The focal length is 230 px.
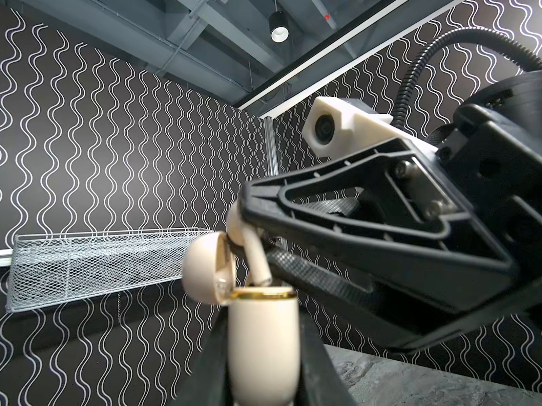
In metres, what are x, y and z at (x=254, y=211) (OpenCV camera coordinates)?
(-0.006, 0.002, 0.075)

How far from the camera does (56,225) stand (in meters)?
0.508

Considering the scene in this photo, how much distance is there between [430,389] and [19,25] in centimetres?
127.6

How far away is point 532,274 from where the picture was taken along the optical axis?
6.4 centimetres

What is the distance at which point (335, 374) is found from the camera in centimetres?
6.4

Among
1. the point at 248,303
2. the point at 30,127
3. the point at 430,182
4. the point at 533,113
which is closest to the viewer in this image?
the point at 248,303

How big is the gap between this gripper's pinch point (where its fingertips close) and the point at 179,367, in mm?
728

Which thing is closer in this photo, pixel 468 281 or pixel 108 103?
pixel 468 281

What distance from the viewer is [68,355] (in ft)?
1.623

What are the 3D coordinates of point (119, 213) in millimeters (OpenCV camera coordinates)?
(-412, 25, 609)

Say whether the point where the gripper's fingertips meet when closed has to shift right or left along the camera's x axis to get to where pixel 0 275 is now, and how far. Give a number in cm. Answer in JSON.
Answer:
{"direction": "left", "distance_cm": 52.1}

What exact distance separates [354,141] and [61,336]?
2.230ft

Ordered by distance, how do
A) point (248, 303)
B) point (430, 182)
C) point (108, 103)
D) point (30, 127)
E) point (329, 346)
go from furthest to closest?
point (329, 346)
point (108, 103)
point (30, 127)
point (430, 182)
point (248, 303)

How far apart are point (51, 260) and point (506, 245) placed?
566 mm

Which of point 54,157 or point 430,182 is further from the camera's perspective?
point 54,157

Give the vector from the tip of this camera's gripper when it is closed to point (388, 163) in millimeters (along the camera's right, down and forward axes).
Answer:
(53, -61, 1)

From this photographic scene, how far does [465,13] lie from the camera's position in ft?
2.054

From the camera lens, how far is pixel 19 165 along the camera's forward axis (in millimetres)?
477

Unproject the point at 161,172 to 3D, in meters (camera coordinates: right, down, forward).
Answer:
(-0.353, -0.094, 0.717)

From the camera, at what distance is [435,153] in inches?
4.10

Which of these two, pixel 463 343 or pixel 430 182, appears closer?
pixel 430 182

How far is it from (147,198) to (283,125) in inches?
27.39

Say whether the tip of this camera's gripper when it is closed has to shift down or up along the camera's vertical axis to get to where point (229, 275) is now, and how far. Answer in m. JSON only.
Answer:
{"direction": "up", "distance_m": 0.022}

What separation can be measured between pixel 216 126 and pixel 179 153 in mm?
218

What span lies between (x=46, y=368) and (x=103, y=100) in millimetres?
608

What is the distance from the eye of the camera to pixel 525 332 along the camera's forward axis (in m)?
0.572

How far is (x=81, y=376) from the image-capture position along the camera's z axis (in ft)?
1.658
